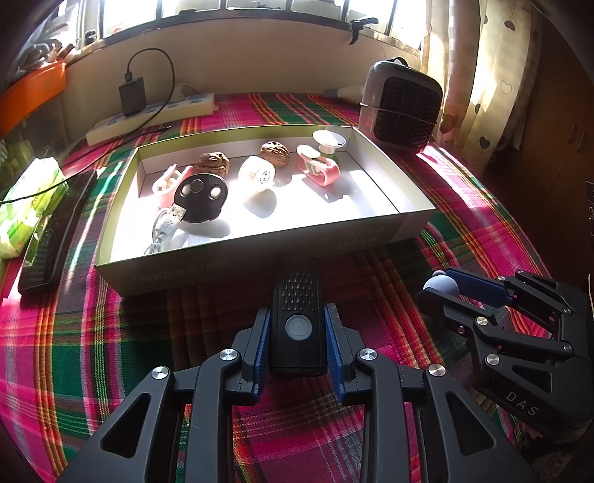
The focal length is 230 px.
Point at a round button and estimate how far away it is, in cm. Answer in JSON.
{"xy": [299, 320], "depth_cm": 10.7}
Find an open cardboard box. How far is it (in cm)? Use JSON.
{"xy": [260, 257], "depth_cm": 13.3}
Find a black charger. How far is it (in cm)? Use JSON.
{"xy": [132, 97], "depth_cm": 24.9}
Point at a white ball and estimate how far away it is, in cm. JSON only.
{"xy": [255, 174], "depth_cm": 17.3}
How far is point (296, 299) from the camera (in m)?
0.114
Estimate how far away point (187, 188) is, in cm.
16.1
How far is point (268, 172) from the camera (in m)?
0.185
